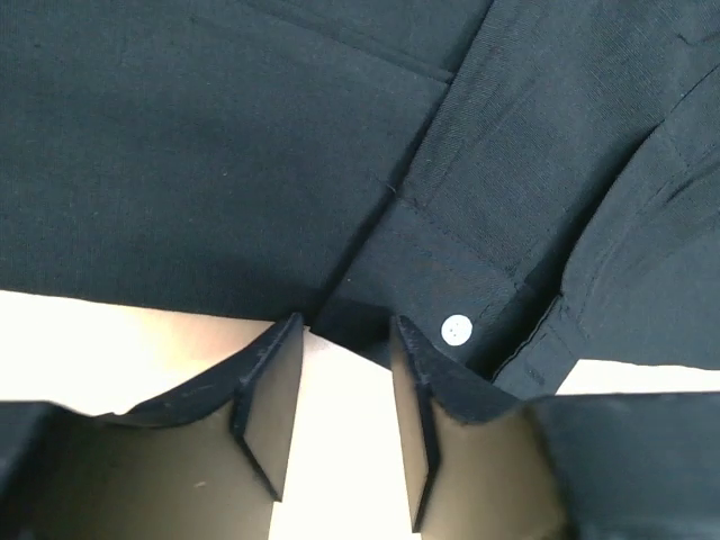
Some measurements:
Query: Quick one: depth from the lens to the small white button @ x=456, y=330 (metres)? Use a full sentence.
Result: From where the picture was taken, the small white button @ x=456, y=330 is about 0.166 meters away.
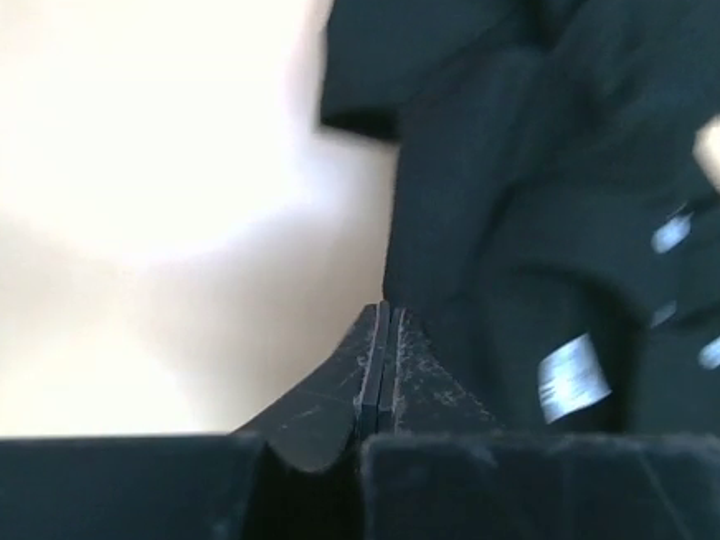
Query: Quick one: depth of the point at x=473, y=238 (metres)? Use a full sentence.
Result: From where the picture was taken, the point at x=473, y=238 is about 0.277 meters away.
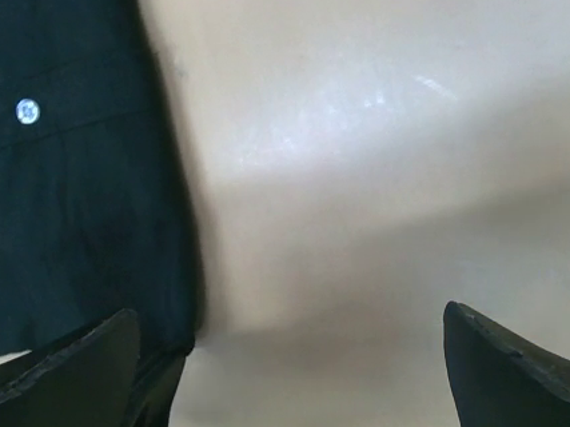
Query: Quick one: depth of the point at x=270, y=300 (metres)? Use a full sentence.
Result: From where the picture was taken, the point at x=270, y=300 is about 0.257 meters away.
